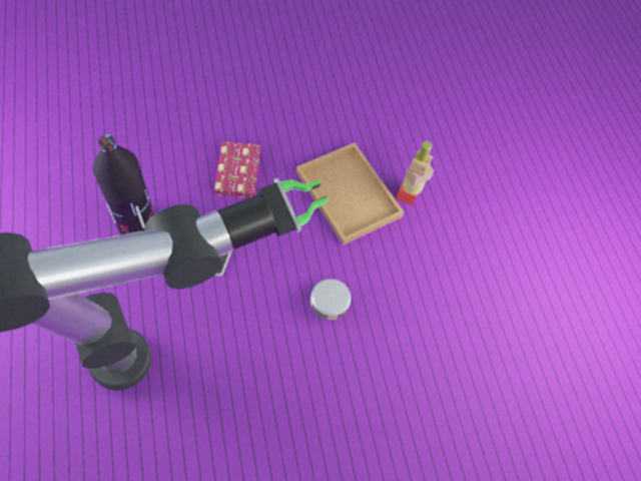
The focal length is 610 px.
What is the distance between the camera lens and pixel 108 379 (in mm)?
1198

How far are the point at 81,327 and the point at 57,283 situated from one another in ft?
0.51

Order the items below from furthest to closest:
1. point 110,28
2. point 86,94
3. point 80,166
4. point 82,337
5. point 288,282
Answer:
point 110,28 → point 86,94 → point 80,166 → point 288,282 → point 82,337

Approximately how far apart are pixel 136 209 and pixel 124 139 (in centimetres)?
31.1

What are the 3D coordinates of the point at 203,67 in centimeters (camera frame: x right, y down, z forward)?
(-31.2, -46.2, 163.6)

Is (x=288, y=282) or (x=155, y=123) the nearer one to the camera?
(x=288, y=282)

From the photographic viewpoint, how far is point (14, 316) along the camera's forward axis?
81.5 centimetres

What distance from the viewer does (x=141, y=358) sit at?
1223 millimetres

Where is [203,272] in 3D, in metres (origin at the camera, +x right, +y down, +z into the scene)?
(-0.185, 0.050, 0.971)

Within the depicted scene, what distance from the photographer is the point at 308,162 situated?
1494 mm

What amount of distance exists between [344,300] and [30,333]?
25.77 inches

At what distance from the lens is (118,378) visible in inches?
47.27

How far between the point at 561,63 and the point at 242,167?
979mm

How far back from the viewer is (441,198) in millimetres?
1502

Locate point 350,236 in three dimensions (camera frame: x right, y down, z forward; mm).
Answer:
(68, -8, 1407)

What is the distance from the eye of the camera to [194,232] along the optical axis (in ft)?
3.11

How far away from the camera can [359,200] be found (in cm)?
147.6

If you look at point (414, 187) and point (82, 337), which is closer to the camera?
point (82, 337)

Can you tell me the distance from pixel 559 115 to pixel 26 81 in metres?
1.41

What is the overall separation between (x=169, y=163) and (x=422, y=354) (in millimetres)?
745

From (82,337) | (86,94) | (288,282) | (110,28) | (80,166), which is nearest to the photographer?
(82,337)

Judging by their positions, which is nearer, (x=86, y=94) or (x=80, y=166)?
(x=80, y=166)

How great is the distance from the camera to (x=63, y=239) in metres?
1.37
